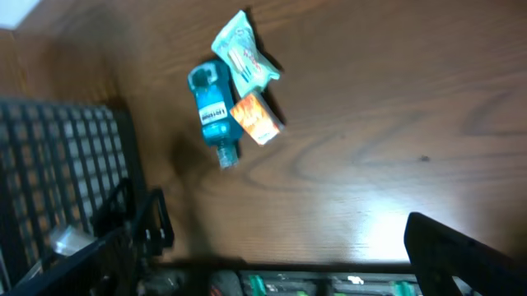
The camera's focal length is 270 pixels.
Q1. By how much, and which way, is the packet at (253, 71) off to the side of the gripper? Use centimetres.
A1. Left: 1.4 cm.

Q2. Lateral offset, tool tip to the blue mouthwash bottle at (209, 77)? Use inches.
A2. Left: 3.4 in.

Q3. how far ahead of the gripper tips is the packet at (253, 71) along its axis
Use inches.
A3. Roughly 12.9 in.

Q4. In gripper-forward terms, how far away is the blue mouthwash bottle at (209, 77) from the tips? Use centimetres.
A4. Roughly 36.4 cm.

